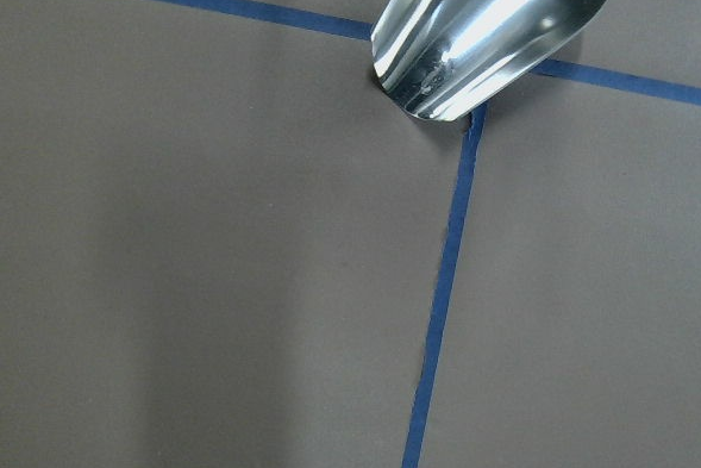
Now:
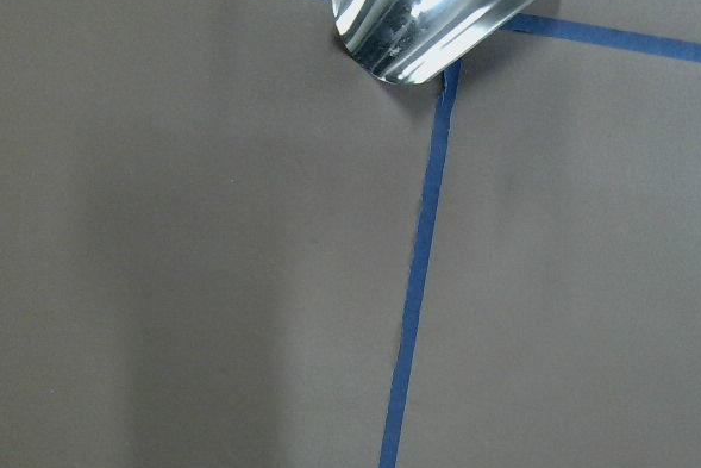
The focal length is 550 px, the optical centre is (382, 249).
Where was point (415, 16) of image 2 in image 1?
[445, 60]
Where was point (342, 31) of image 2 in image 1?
[379, 70]
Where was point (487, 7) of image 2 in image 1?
[514, 54]
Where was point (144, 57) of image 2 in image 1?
[193, 88]
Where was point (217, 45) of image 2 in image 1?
[261, 79]
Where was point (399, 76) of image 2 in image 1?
[430, 115]
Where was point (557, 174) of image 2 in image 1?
[575, 207]
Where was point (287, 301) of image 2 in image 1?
[317, 320]
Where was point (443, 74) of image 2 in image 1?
[471, 113]
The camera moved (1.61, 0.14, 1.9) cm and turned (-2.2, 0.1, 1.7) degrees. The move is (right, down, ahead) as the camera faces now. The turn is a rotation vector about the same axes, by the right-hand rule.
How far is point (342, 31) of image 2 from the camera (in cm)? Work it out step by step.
In image 1: (379, 70)
Lens distortion: small
Without the rotation = (379, 70) rotated by (2.2, -0.1, -1.7) degrees = (372, 47)
Parallax in x = 372 - 342 = 30 px
Pixels from centre = 372 - 382 = -10 px
Depth = (focal length * move right - pixels from centre * move ahead) / parallax = (550 * 1.61 - (-10) * 1.9) / 30 = (885.5 - (-19)) / 30 = 904.5 / 30 = 30.1 cm
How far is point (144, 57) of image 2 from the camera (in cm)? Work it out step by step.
In image 1: (193, 88)
Lens distortion: small
Without the rotation = (193, 88) rotated by (2.2, -0.1, -1.7) degrees = (185, 70)
Parallax in x = 185 - 144 = 41 px
Pixels from centre = 185 - 382 = -197 px
Depth = (focal length * move right - pixels from centre * move ahead) / parallax = (550 * 1.61 - (-197) * 1.9) / 41 = (885.5 - (-374.3)) / 41 = 1259.8 / 41 = 30.7 cm
